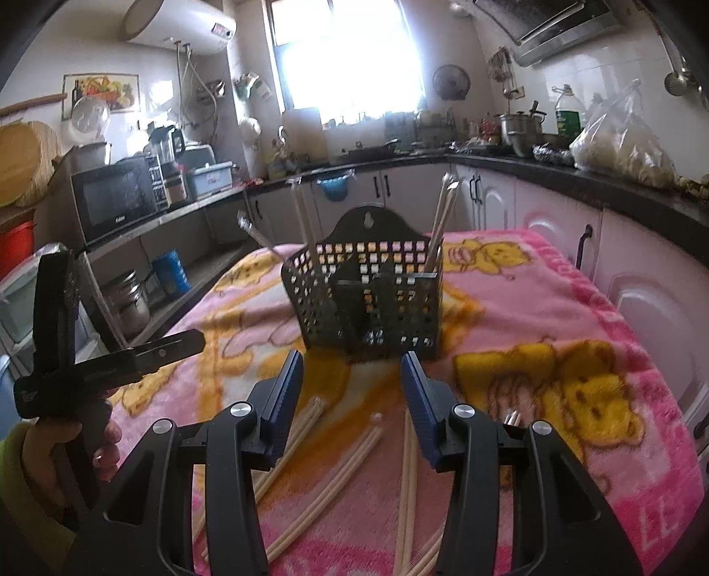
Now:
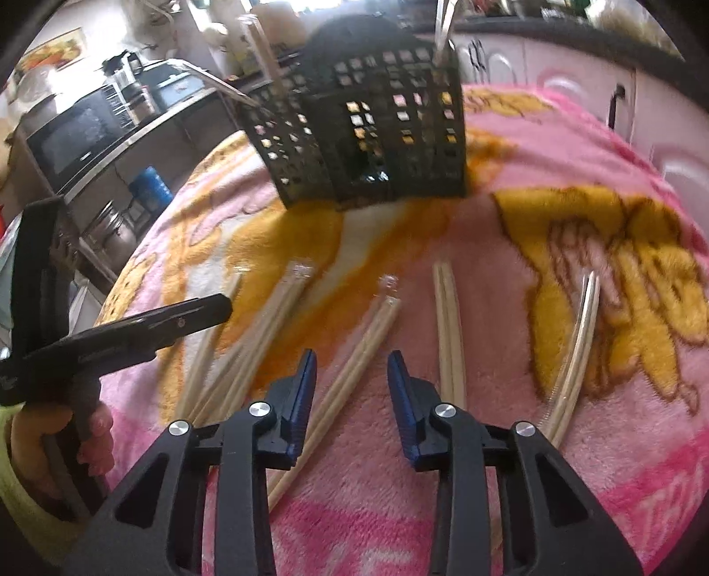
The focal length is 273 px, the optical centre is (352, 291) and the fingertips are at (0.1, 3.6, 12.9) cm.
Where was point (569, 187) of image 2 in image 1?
[513, 349]
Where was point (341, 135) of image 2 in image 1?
[355, 307]
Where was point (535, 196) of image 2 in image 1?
[485, 359]
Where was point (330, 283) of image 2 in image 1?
[337, 415]
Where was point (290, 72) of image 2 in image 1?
[323, 241]
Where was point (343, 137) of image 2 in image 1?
[356, 311]
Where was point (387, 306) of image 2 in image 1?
[374, 432]
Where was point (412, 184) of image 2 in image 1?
[401, 348]
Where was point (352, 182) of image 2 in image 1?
[360, 342]
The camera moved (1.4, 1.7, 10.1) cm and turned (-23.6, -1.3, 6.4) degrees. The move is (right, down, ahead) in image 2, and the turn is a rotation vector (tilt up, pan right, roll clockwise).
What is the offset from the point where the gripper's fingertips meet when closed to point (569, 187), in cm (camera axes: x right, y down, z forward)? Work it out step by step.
Same point in image 1: (513, 349)
Lens distortion: too large to triangulate
Depth ≈ 14.8 cm
Right of the camera ≈ 16.7 cm
Down from the camera ≈ -8.0 cm
From the fingertips = (right, down, depth) - fingertips = (16.7, -8.0, 14.8) - (0.1, 3.6, 12.9) = (16.6, -11.6, 1.9) cm
Is that point where the fingertips would close? no
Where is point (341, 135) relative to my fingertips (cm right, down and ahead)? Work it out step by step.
Same point in image 1: (355, 307)
Lens distortion: too large to triangulate
Depth ≈ 18.0 cm
Right of the camera ≈ -0.8 cm
Down from the camera ≈ -11.7 cm
From the fingertips = (right, down, depth) - fingertips = (-0.8, -11.7, 18.0) - (0.1, 3.6, 12.9) = (-0.9, -15.3, 5.1) cm
Is that point where the fingertips would close? no
